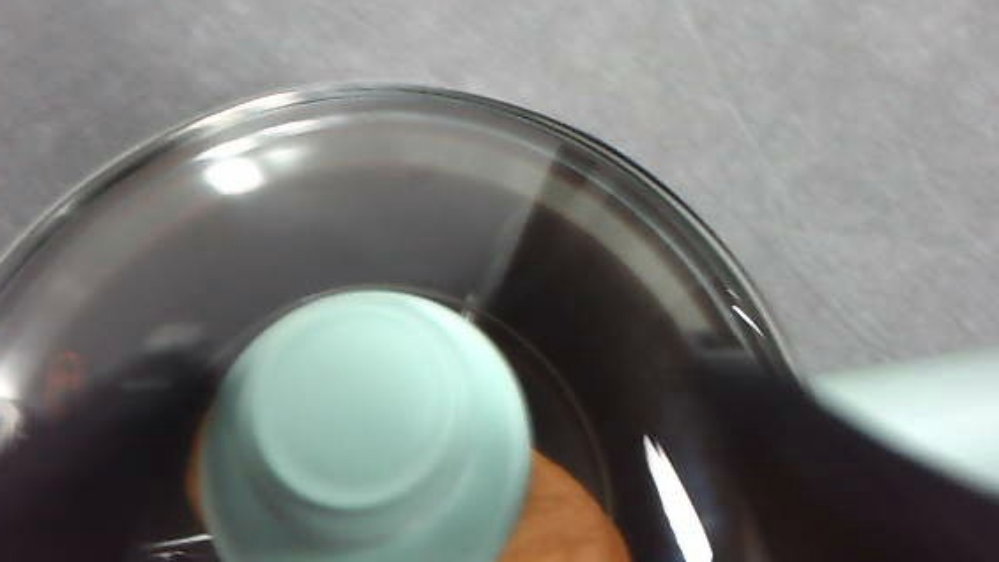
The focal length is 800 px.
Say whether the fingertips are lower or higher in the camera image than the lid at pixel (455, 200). lower
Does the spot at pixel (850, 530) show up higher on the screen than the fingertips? no
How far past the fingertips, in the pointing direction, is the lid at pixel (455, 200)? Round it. about 2 in
